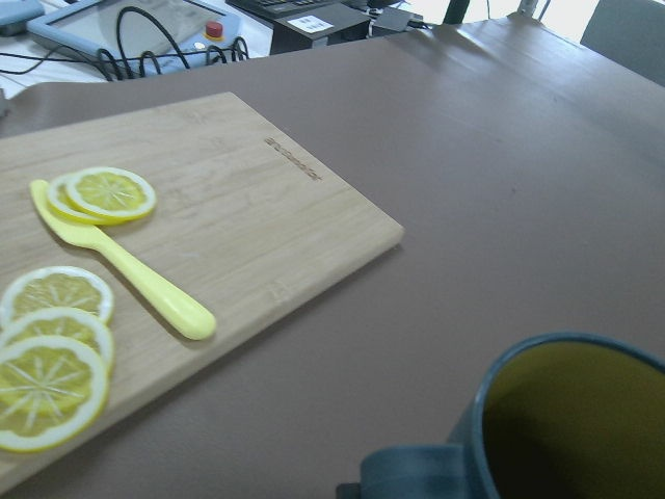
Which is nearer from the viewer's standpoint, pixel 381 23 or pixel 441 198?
pixel 441 198

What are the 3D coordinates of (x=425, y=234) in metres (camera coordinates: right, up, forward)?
(0.085, 0.016, 0.443)

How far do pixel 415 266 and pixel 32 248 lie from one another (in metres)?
0.277

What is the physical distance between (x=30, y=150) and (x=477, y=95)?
23.21 inches

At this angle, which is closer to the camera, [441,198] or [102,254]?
[102,254]

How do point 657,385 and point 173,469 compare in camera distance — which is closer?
point 657,385

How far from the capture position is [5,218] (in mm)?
308

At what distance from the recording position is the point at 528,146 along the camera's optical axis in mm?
640

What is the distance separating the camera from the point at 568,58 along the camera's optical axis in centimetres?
100.1

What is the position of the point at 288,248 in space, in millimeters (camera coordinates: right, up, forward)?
(-33, 3, 357)

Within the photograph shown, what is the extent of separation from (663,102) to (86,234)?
1086 mm

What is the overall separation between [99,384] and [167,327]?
0.167 feet

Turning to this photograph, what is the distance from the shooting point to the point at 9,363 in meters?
0.235

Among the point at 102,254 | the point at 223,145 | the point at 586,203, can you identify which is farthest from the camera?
the point at 586,203

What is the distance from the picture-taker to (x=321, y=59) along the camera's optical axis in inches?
25.94

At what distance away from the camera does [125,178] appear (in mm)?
354

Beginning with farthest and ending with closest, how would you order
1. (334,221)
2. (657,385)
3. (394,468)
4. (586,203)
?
(586,203), (334,221), (657,385), (394,468)

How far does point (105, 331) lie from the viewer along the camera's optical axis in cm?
26.1

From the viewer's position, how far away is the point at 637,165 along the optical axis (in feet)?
2.260

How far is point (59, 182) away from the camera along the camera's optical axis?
331 mm

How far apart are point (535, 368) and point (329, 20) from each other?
0.868m

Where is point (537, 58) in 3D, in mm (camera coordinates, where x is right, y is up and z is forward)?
(398, 377, 938)

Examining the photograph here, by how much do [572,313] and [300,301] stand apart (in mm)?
243
